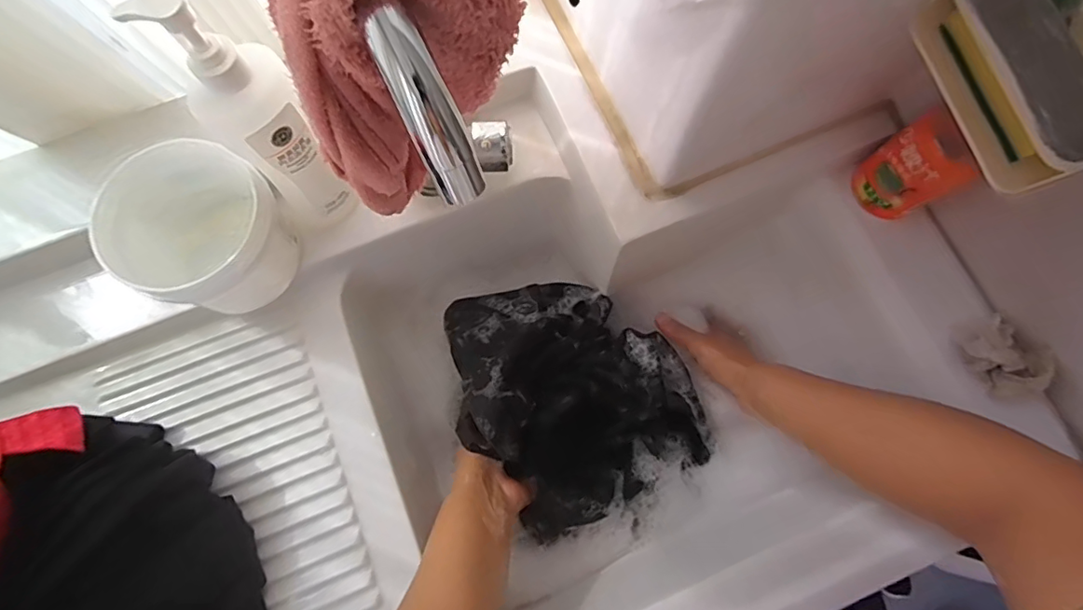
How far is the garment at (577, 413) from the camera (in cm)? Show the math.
Opposite edges: (491, 293), (597, 522)
Real size ≈ 23.8 cm
Size in pixels = √((597 − 491)² + (522 − 293)²) = 252 px
Focal length ≈ 540 px
Distance = focal length × real size / size in pixels = 540 × 23.8 / 252 = 51.0 cm
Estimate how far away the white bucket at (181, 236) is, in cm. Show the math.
Opposite edges: (88, 236), (296, 238)
Real size ≈ 17.2 cm
Size in pixels = √((296 − 88)² + (238 − 236)²) = 208 px
Distance = focal length × real size / size in pixels = 540 × 17.2 / 208 = 44.7 cm
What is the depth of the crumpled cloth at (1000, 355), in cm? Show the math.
Opposite edges: (958, 329), (1046, 389)
Real size ≈ 8.7 cm
Size in pixels = √((1046 − 958)² + (389 − 329)²) = 107 px
Distance = focal length × real size / size in pixels = 540 × 8.7 / 107 = 43.9 cm
